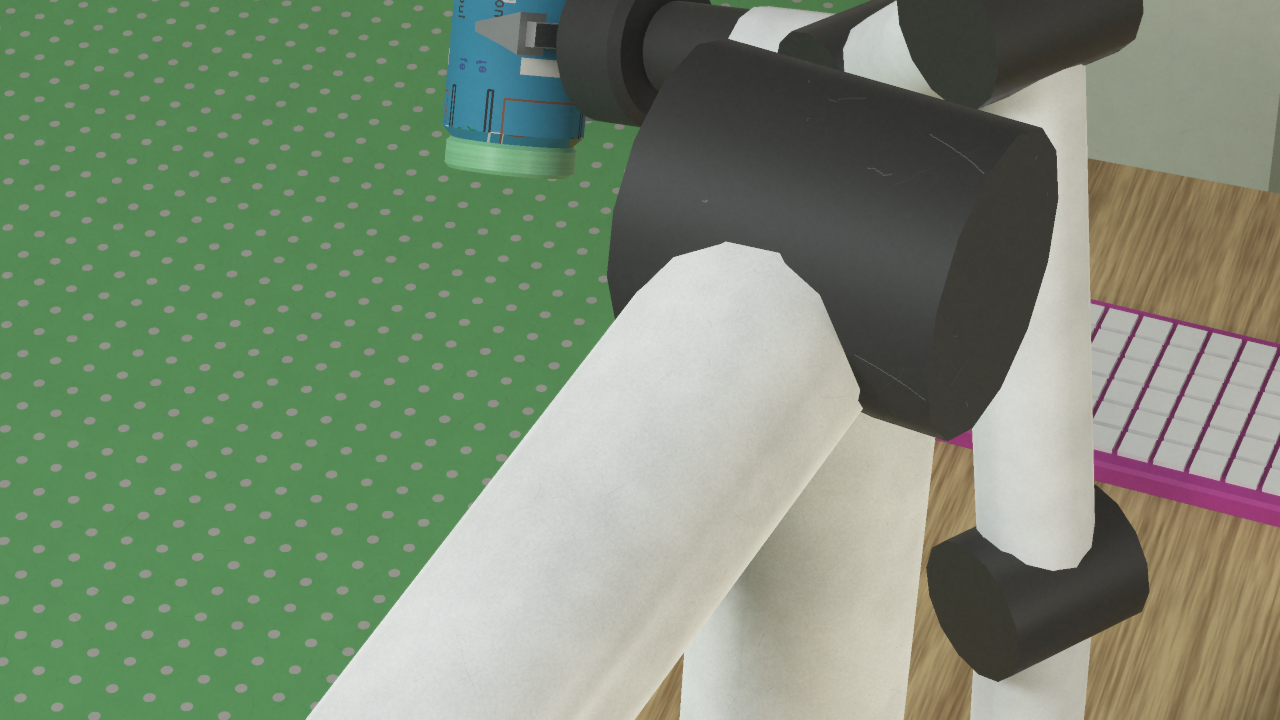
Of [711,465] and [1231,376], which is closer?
[711,465]

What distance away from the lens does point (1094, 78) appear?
9.229 feet

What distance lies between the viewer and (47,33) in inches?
130.55

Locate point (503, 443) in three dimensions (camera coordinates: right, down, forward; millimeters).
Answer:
(-110, 67, 2852)

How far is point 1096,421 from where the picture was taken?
183.9 cm

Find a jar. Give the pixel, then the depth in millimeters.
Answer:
(507, 100), 1695 millimeters

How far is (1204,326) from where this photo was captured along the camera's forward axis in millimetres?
1902

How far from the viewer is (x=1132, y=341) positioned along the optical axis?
1.89m

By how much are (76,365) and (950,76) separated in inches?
67.15

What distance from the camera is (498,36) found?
1676mm

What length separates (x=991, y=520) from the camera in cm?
145.8

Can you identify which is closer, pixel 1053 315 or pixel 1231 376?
pixel 1053 315

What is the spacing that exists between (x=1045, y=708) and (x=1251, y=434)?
368mm

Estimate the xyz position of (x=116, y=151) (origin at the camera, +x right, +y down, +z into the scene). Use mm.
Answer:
(-467, -186, 3169)

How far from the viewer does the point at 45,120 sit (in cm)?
320.8

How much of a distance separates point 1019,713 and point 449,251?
1.59 metres

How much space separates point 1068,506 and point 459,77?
41.8 cm
